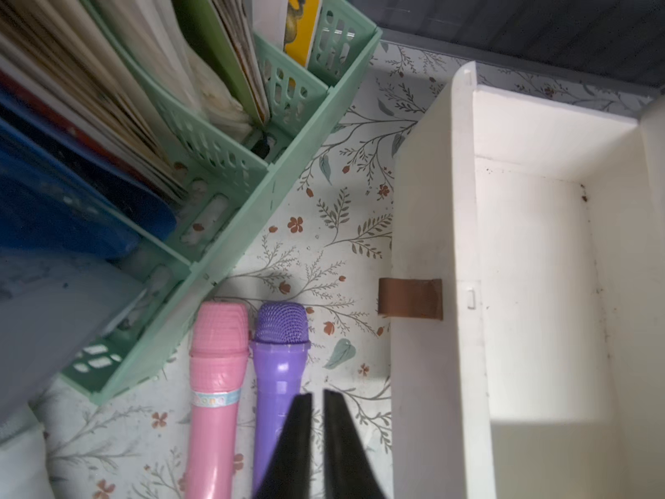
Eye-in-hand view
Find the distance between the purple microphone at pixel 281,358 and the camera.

212mm

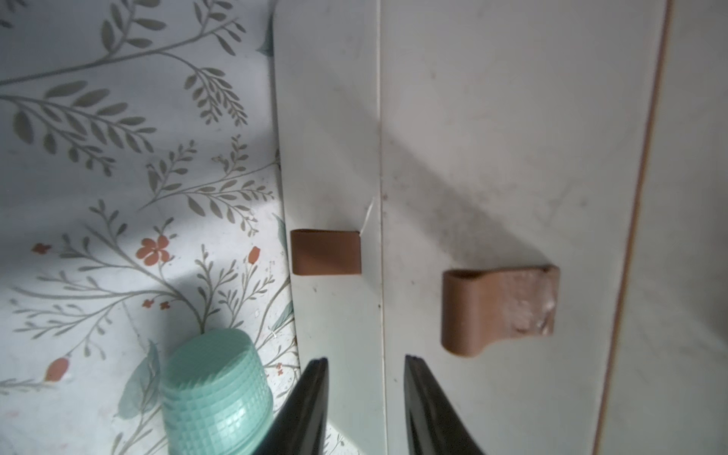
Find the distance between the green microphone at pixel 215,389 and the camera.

104mm

